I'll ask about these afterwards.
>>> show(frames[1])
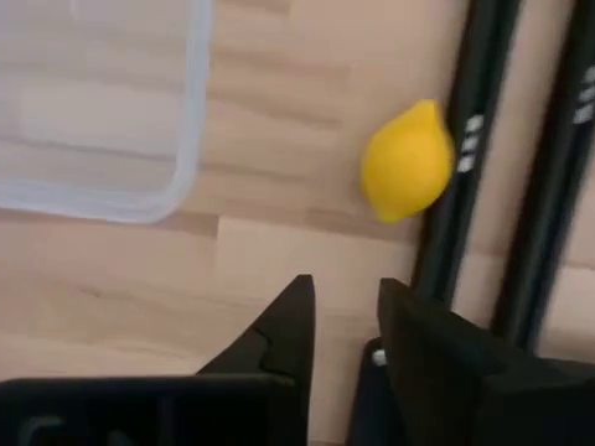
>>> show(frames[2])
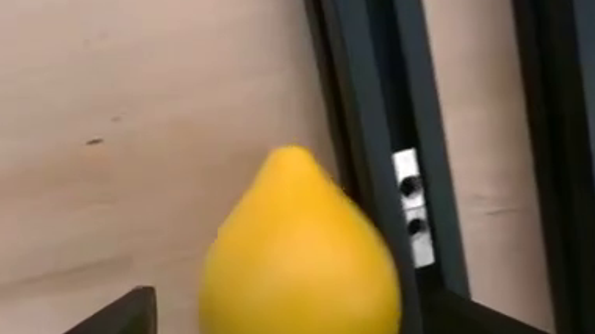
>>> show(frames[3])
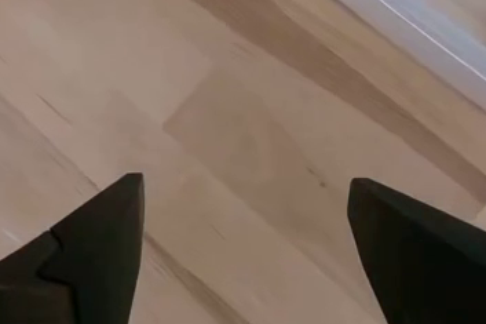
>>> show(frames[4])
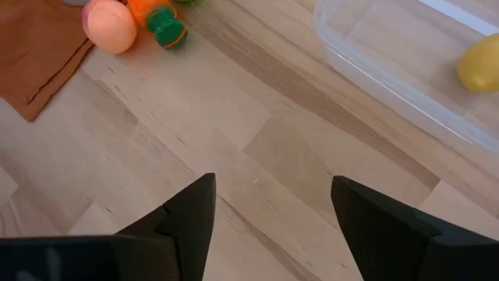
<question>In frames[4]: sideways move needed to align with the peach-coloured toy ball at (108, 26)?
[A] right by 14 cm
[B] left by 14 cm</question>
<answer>[B]</answer>
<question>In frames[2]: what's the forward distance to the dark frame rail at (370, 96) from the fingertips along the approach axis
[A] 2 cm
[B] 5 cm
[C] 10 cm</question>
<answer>[A]</answer>
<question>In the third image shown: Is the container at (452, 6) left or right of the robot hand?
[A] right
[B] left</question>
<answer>[A]</answer>
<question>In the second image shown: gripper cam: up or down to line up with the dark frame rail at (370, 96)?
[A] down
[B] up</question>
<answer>[B]</answer>
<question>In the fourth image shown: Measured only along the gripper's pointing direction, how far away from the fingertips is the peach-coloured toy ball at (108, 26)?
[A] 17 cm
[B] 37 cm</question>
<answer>[A]</answer>
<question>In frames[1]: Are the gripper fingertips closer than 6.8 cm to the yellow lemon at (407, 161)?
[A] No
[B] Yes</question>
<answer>[A]</answer>
